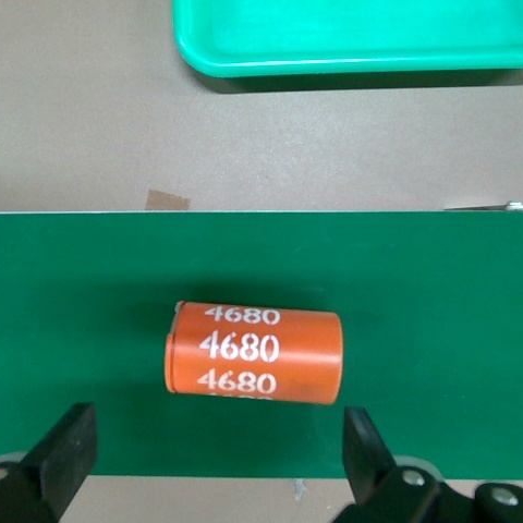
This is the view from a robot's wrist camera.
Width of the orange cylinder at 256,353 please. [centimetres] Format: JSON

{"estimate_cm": 3.8}

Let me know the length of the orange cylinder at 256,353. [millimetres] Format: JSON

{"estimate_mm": 72}

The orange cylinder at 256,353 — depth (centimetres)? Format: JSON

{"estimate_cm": 17.2}

